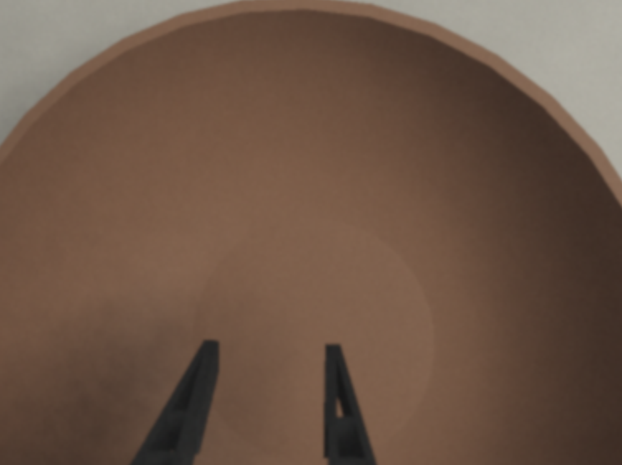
relative position of the surface at (x=383, y=464) wrt fingertips in gripper coords
Answer in a sentence. To bring the fingertips to the surface at (x=383, y=464), the gripper must move 0.028 m right, 0.056 m down and 0.037 m forward.
How far the fingers are from the surface at (x=456, y=281)? Answer in a sentence. The distance separating the surface at (x=456, y=281) from the fingertips is 0.071 m.
Up or down from the gripper's aim in the wrist cam: how far to the surface at (x=9, y=124)? Answer in a sentence. Aligning the fingers with the surface at (x=9, y=124), as seen in the wrist camera, takes a vertical move of 0.026 m up.
Approach-axis distance from fingertips to the bowl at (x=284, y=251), please. Answer in a sentence. Moving straight along its axis, the tool tip reaches the level of the bowl after 0.062 m.
